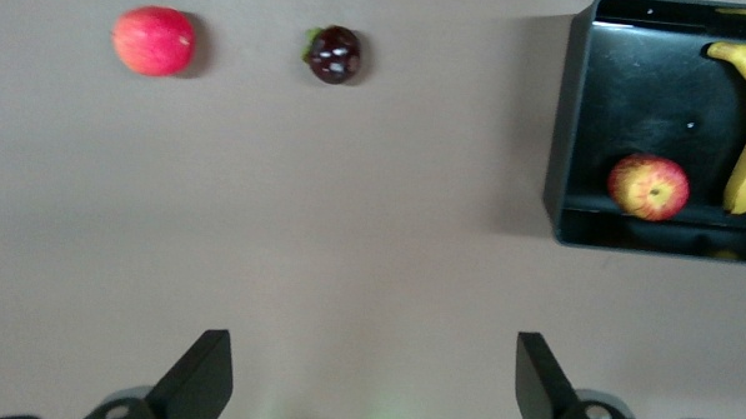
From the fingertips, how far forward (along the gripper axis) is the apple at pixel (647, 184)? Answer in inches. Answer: 13.3 inches.
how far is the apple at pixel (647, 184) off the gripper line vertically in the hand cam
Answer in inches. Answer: Up by 0.9 inches.
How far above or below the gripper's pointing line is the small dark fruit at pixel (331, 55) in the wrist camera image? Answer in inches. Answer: Up by 6.1 inches.
